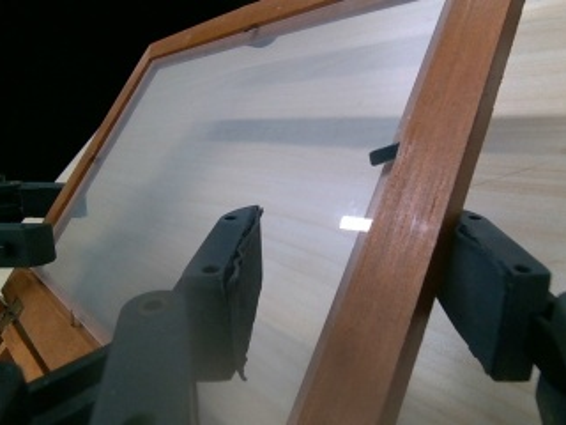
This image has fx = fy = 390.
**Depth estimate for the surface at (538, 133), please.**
6 inches.

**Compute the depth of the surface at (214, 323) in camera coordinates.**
3 inches.

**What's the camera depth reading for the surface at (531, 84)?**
7 inches.

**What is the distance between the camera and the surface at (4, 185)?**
10 inches.

